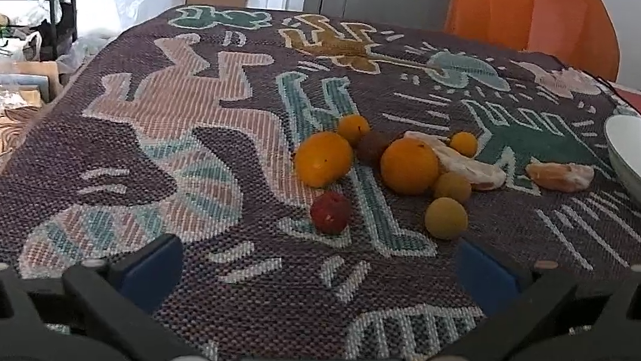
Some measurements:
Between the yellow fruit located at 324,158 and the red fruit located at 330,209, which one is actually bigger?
the yellow fruit

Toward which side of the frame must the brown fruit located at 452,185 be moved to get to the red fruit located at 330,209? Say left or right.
left

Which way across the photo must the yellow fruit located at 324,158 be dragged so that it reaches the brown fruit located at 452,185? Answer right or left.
right

